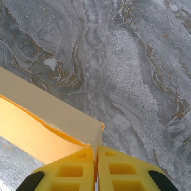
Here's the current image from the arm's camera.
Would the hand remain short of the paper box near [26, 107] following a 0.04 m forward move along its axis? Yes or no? No.
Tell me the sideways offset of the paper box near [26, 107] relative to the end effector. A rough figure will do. Left: 4 cm.
